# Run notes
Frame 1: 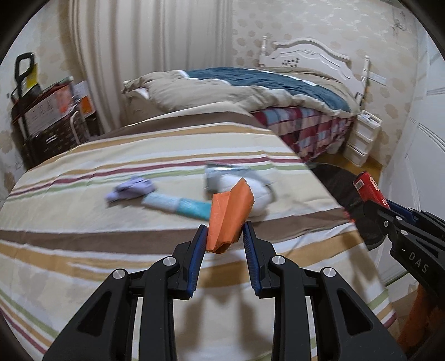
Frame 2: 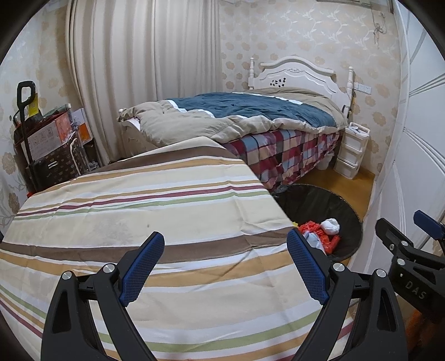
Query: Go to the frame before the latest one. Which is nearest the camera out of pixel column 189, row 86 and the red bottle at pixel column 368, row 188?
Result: the red bottle at pixel column 368, row 188
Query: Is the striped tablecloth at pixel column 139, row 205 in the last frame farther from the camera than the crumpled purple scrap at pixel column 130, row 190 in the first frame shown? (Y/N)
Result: Y
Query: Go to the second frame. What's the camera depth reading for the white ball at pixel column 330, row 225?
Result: 38.9 centimeters
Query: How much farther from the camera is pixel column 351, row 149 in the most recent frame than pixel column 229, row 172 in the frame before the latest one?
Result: 116.6 centimeters
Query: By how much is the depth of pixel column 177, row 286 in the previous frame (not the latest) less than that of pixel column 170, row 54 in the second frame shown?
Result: 148.6 centimeters
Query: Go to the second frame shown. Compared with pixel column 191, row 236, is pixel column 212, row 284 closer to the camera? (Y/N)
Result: Y
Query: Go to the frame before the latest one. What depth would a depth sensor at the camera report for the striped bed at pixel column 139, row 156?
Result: 27.5 centimeters
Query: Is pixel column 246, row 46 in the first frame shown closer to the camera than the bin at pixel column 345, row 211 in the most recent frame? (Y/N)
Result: N
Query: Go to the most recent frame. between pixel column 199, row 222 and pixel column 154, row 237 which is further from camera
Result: pixel column 199, row 222
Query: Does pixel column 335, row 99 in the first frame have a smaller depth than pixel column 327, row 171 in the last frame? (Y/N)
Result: Y
